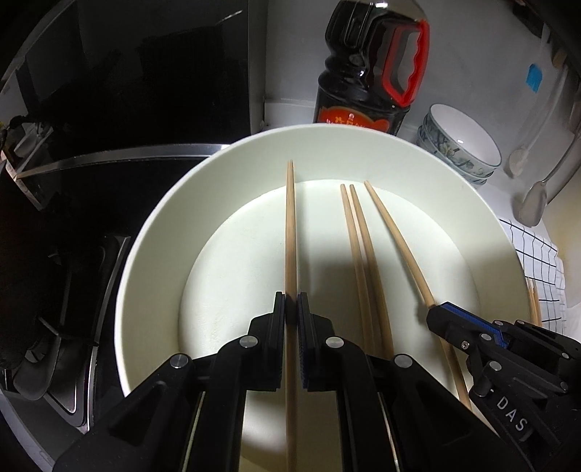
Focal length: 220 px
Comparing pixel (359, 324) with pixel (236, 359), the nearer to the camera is pixel (236, 359).
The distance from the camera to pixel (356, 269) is 16 centimeters.
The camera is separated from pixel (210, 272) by 15 centimeters.
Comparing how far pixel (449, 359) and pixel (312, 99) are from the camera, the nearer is pixel (449, 359).
